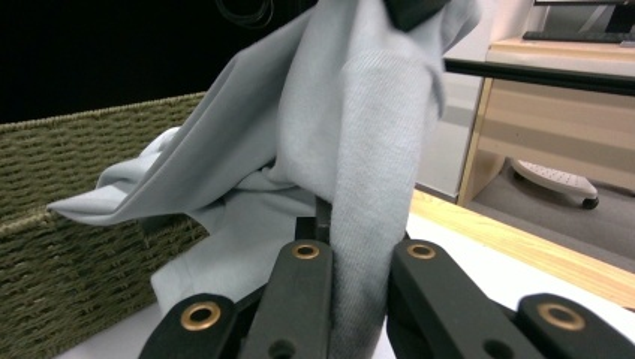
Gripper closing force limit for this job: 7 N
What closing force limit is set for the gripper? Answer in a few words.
7 N
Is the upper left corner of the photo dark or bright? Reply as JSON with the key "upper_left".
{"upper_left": "dark"}
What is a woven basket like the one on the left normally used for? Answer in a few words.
Storing or carrying things
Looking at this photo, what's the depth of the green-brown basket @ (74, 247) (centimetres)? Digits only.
23.8
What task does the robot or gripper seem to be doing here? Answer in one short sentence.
It seems to be handling a piece of light grey cloth next to a basket.
